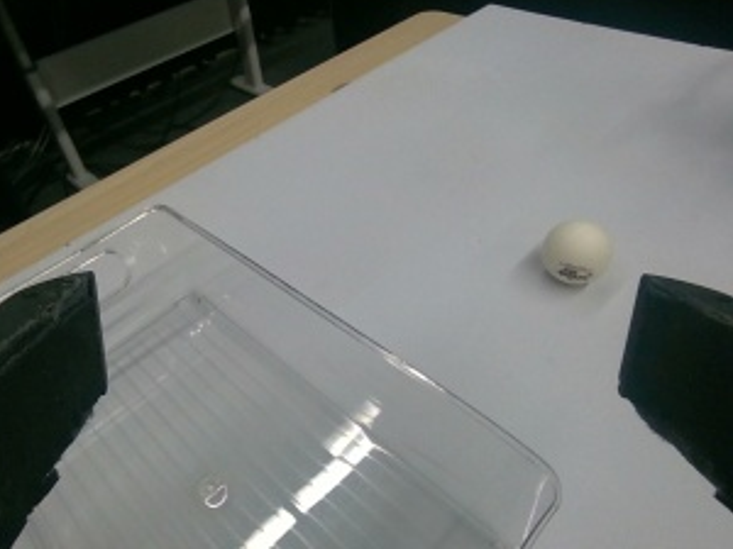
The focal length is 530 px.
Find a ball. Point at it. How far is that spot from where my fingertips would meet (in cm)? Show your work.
Where the fingertips would meet: pixel (363, 286), depth ≈ 11.2 cm
Ball: pixel (577, 252), depth ≈ 31.1 cm
Forward = object depth - fingertip depth = 31.1 - 11.2 = 19.9 cm
Right of the fingertips ≈ 14.6 cm
Down from the fingertips ≈ -0.8 cm
Distance = sqrt(forward^2 + right^2 + down^2) = sqrt(19.9^2 + 14.6^2 + (-0.8)^2) = 24.7 cm
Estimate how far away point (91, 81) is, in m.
1.697
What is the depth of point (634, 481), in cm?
24.5
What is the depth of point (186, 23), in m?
1.832
